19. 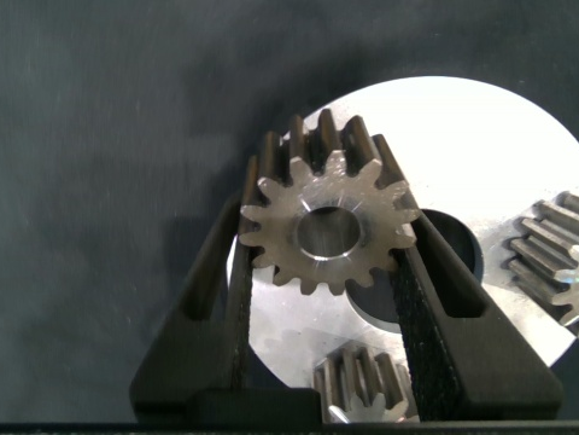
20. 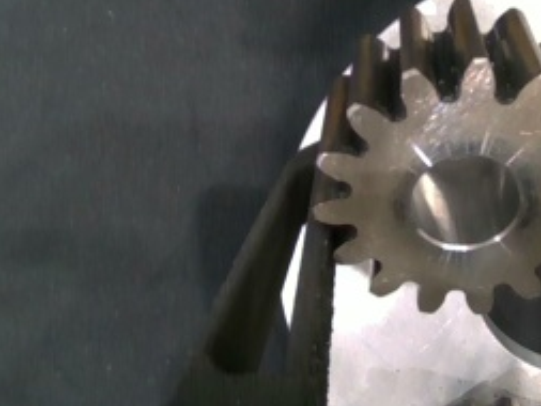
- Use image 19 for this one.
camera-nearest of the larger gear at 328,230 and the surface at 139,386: the surface at 139,386
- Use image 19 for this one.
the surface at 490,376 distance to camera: 2.6 in
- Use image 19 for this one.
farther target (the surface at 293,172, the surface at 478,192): the surface at 478,192
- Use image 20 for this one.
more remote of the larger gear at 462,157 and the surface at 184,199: the surface at 184,199
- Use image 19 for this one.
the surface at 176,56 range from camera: 5.1 in
